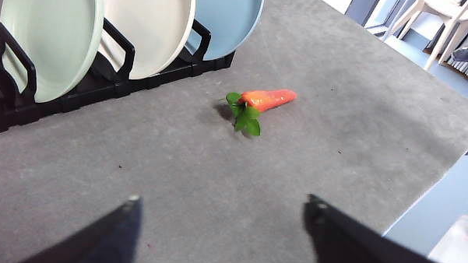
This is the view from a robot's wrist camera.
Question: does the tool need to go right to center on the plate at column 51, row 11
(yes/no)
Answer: no

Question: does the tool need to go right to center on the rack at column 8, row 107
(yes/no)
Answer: no

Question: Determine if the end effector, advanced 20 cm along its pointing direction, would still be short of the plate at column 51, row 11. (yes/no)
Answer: yes

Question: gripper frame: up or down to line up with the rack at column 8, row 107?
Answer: down

